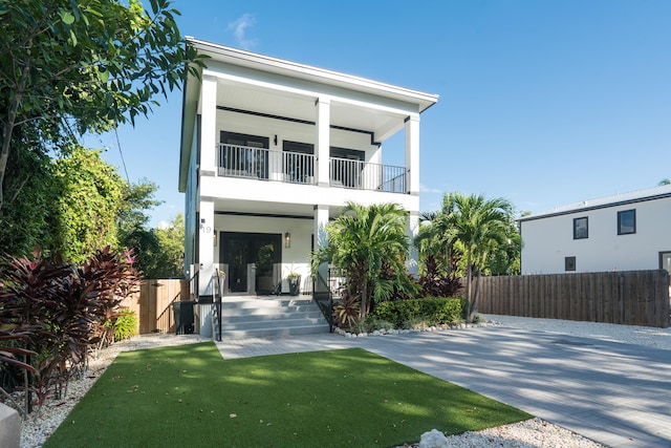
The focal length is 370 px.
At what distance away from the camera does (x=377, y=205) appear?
1203 centimetres

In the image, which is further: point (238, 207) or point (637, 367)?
point (238, 207)

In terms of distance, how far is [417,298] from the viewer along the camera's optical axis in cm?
1114

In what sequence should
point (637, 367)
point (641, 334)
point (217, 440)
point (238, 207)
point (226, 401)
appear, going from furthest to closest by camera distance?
point (238, 207)
point (641, 334)
point (637, 367)
point (226, 401)
point (217, 440)

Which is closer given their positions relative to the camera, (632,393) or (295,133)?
(632,393)

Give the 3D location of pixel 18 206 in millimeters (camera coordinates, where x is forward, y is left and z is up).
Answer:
(5004, 4259, 239)

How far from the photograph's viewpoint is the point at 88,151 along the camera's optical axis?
9000mm

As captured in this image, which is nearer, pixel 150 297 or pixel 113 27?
pixel 113 27

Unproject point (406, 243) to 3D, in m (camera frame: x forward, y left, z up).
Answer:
(10.34, -1.96, -0.55)

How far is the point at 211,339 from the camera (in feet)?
30.3

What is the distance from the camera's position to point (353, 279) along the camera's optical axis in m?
10.2

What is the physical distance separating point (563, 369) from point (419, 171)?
311 inches

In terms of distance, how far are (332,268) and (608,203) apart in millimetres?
16671

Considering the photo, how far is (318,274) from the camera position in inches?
427

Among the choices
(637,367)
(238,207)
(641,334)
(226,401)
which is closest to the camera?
(226,401)

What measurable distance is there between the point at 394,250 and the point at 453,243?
2.50 metres

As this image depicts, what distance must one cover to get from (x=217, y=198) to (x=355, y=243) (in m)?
4.14

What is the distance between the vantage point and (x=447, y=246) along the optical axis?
11547 mm

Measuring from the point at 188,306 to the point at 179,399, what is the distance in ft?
18.8

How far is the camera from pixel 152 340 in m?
9.31

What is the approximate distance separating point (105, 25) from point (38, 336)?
353 cm

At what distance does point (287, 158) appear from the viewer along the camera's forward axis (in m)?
13.8

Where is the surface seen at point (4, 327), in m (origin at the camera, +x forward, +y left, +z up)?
(3.15, 2.80, -0.88)
